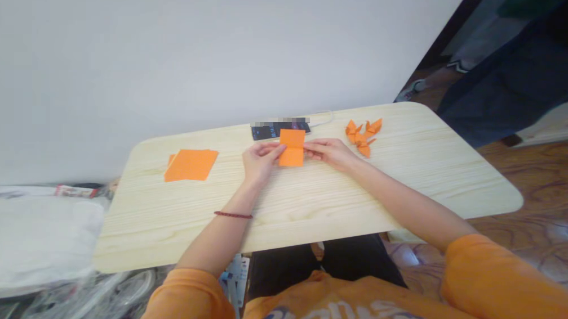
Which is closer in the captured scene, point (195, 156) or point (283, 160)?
point (283, 160)

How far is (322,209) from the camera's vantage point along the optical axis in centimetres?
32.8

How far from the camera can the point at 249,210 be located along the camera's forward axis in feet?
1.02

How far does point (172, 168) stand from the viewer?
42.5cm

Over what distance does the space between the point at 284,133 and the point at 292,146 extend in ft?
0.12

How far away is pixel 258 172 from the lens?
32.6 cm

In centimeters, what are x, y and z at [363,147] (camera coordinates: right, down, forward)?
(17.8, -3.6, 39.9)

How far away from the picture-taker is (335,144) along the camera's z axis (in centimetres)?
34.7

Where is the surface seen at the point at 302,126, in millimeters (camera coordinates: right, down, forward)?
(46, -109, 456)

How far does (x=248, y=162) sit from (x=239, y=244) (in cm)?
18.6

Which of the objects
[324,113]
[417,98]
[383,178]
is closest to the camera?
[383,178]

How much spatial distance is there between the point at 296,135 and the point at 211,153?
222mm

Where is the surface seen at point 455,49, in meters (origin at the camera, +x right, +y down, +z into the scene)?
(0.977, -0.834, 1.045)

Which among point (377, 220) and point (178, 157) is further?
point (178, 157)

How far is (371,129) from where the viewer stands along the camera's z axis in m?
0.42

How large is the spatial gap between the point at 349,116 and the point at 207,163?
1.242 feet

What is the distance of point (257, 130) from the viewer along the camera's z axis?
1.512 ft

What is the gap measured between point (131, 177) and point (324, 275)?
524 mm

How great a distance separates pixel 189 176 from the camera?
405 mm

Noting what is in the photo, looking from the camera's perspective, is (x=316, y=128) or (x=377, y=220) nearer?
(x=377, y=220)

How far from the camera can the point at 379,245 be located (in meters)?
0.42

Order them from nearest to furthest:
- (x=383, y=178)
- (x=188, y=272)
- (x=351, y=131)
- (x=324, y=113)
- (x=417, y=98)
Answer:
(x=188, y=272) → (x=383, y=178) → (x=351, y=131) → (x=324, y=113) → (x=417, y=98)

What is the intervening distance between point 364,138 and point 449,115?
0.59 m
